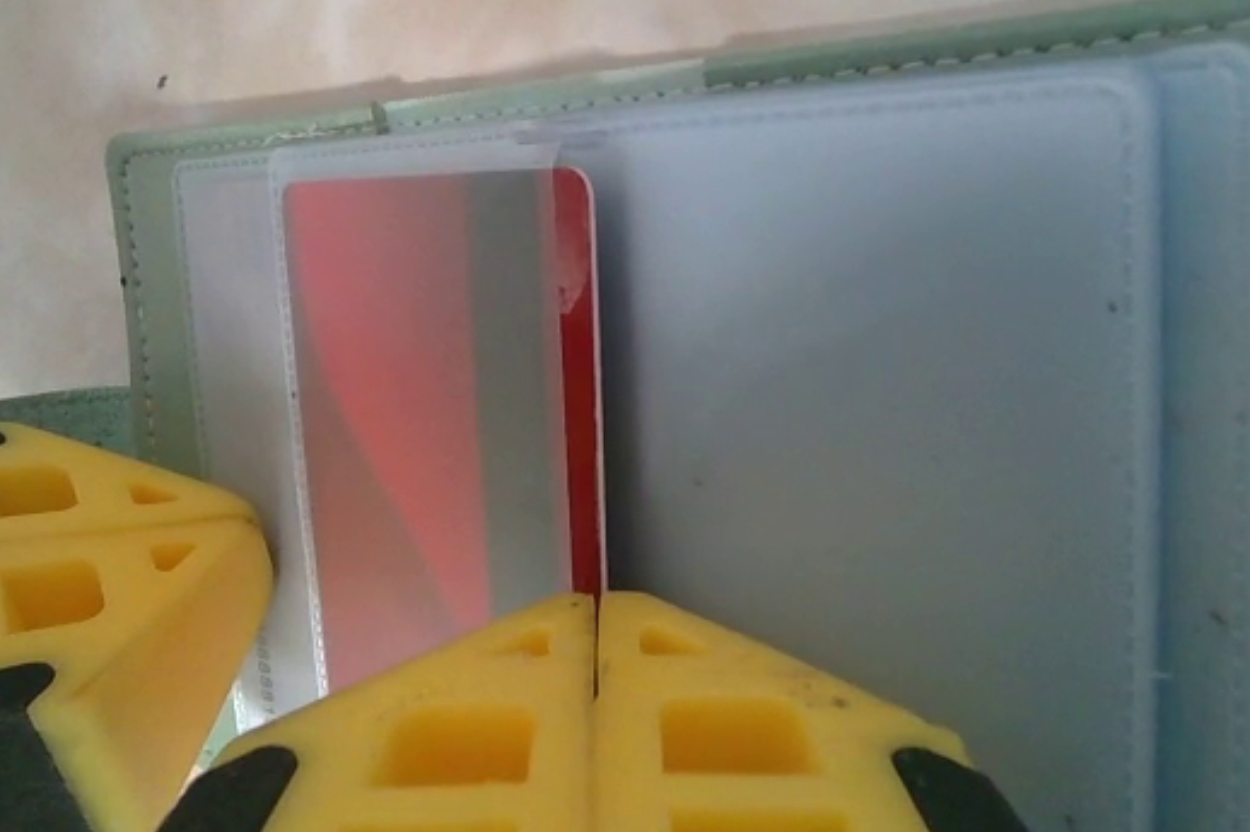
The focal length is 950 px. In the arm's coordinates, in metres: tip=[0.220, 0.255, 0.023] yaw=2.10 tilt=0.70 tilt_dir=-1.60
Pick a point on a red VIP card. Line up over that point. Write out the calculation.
Red VIP card: at (440, 288)
Going straight down, the gripper lands at: (668, 596)
Error right in the image: about -0.027 m
Error up in the image: about 0.033 m
Image right, in the arm's axes = (cos(yaw), sin(yaw)) = (cos(2.10), sin(2.10)) = (-0.505, 0.863)
Image up, in the arm's axes = (-sin(yaw), cos(yaw)) = (-0.863, -0.505)
Move = error right * image right + error up * image up = -0.027 * (-0.505, 0.863) + 0.033 * (-0.863, -0.505) = (-0.015, -0.040) m
Goal = tip + move = (0.220, 0.255) + (-0.015, -0.040) = (0.205, 0.215) m
Length of the move = sqrt((-0.015)^2 + (-0.040)^2) = 0.043 m
Lined up before moving (within 0.02 m)? 0.043 >= 0.02, so no
